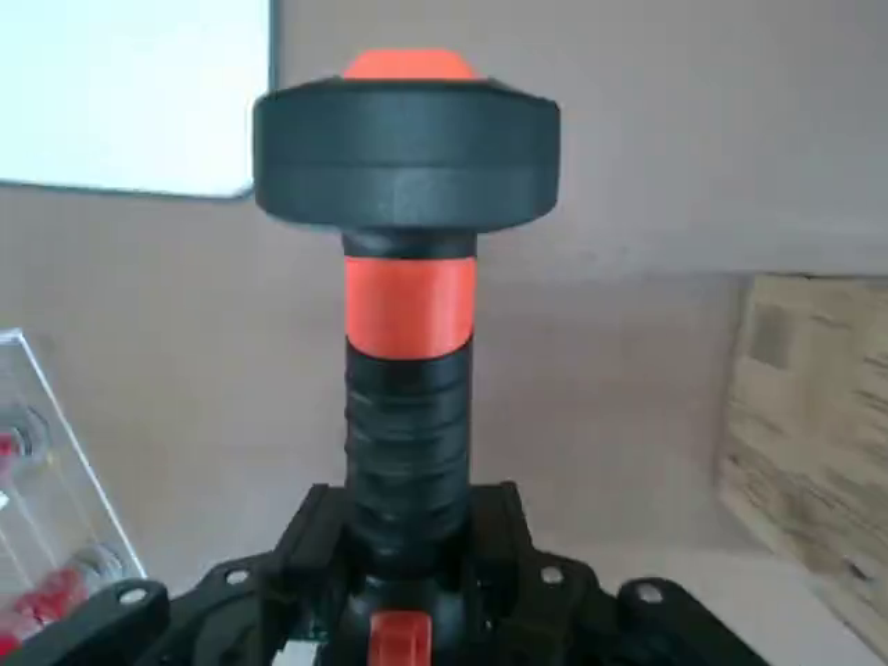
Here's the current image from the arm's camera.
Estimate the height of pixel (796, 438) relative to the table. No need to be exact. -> Around 98mm
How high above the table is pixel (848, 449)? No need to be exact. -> Around 145mm
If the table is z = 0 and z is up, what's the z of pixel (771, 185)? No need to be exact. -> Around 0mm
